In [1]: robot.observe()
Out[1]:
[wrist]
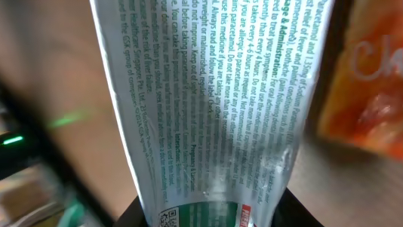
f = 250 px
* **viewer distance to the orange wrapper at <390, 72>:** 9 centimetres
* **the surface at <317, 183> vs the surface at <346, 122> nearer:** the surface at <346, 122>
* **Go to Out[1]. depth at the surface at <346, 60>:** 10 centimetres
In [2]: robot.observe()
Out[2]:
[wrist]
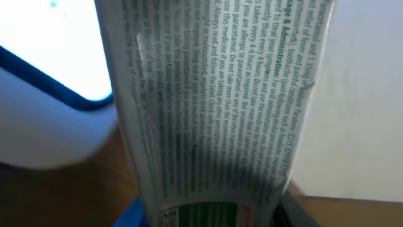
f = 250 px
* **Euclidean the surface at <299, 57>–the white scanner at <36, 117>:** 16 centimetres
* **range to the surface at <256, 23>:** 6 centimetres
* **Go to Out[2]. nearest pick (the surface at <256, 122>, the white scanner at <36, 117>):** the surface at <256, 122>
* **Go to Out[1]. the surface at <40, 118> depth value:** 37 centimetres
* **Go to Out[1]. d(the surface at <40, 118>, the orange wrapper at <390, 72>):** 42 centimetres
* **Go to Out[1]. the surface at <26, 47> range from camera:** 31 centimetres
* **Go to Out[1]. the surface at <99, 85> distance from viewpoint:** 23 centimetres
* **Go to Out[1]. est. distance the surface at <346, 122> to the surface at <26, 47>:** 36 centimetres
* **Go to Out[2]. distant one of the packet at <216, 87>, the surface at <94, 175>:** the surface at <94, 175>
